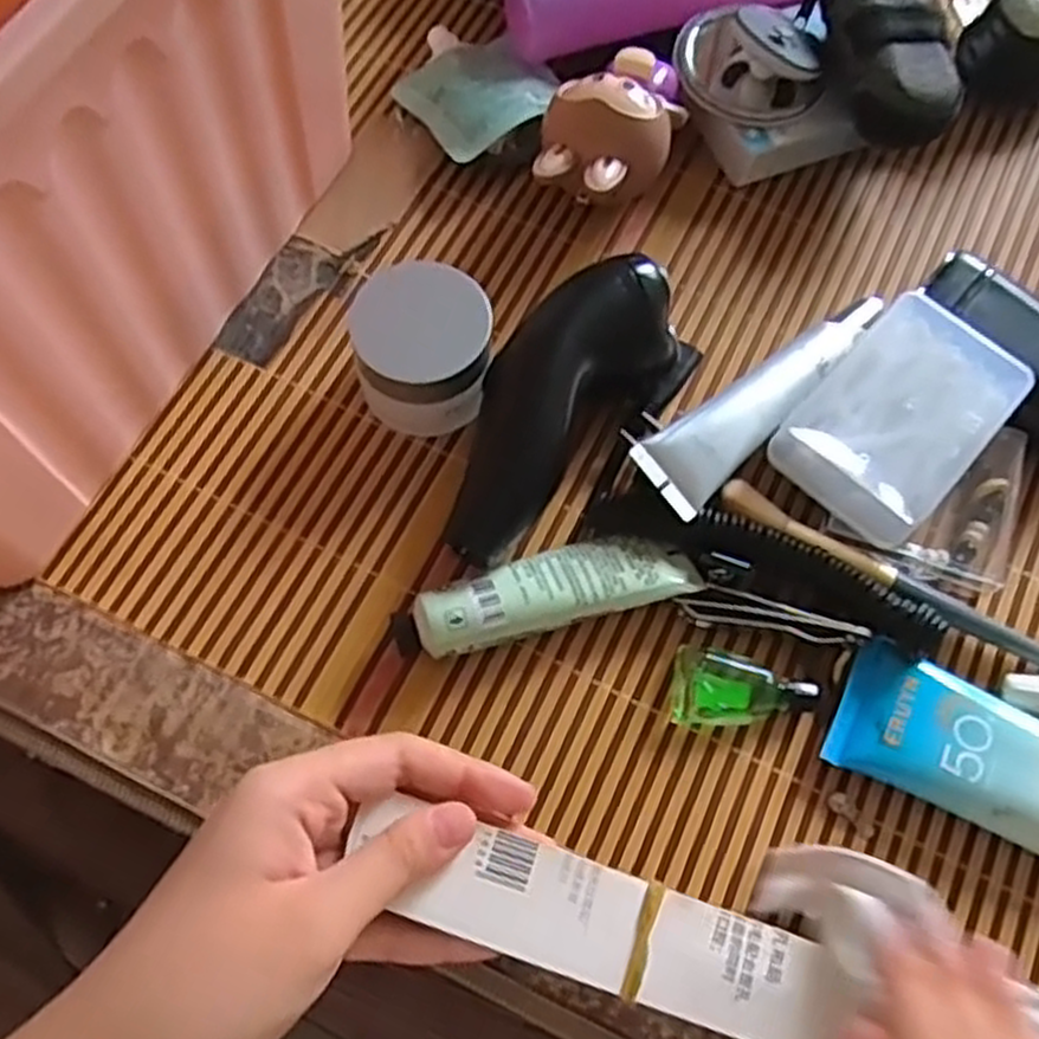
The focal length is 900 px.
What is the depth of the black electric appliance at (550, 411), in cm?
34.8
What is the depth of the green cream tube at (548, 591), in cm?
33.0
